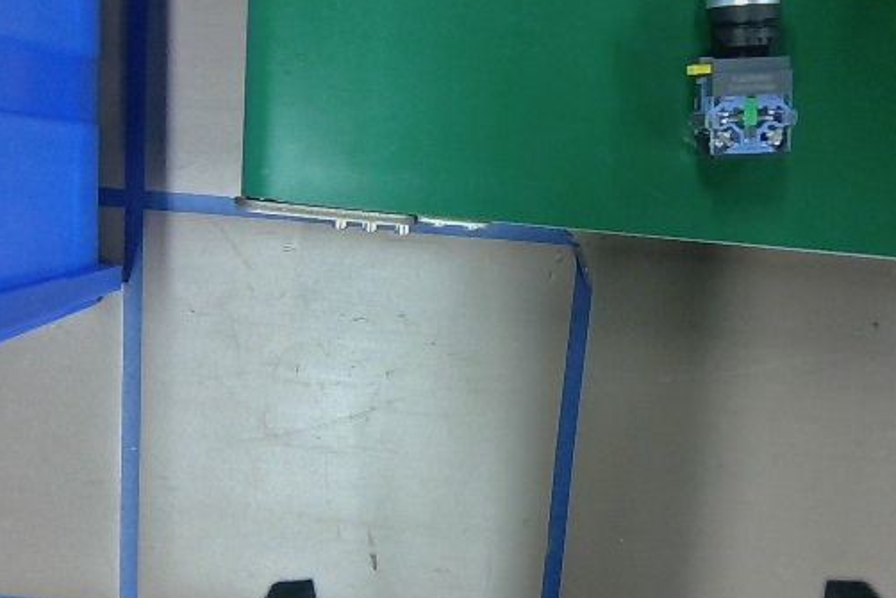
Q1. Is the glossy green conveyor belt at [475, 36] left or right of the gripper, and by how much? Use a full sentence.
A1. The lateral shift required before the jaws line up with the glossy green conveyor belt at [475, 36] is 3.1 cm to the left.

Q2. tcp to the glossy green conveyor belt at [475, 36] along the approach axis, how far
Use a full sentence.
A2. The forward distance from the fingertips along the gripper's pointing direction to the glossy green conveyor belt at [475, 36] is 21.8 cm.

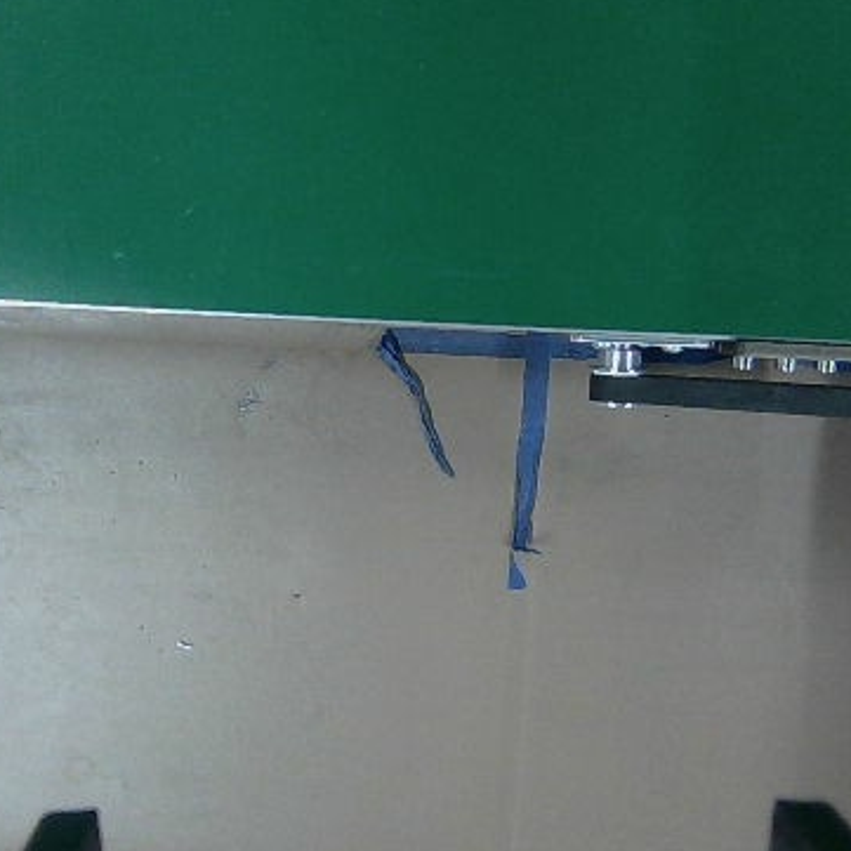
Q3. Is the glossy green conveyor belt at [550, 100] left or right of the gripper, and by how much? Use a full sentence.
A3. The lateral shift required before the jaws line up with the glossy green conveyor belt at [550, 100] is 5.5 cm to the right.

Q4. tcp to the glossy green conveyor belt at [550, 100] along the approach axis, how far
Use a full sentence.
A4. The forward distance from the fingertips along the gripper's pointing direction to the glossy green conveyor belt at [550, 100] is 22.7 cm.

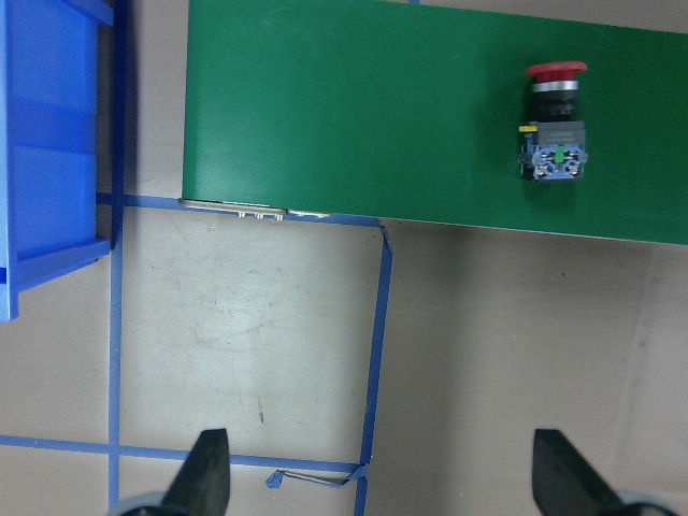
Q5. Is the glossy green conveyor belt at [361, 108] left or right of the gripper, and by how much? Use a full sentence.
A5. The lateral shift required before the jaws line up with the glossy green conveyor belt at [361, 108] is 0.3 cm to the left.

Q6. tcp to the glossy green conveyor belt at [361, 108] along the approach axis, how far
Use a full sentence.
A6. The forward distance from the fingertips along the gripper's pointing direction to the glossy green conveyor belt at [361, 108] is 21.9 cm.

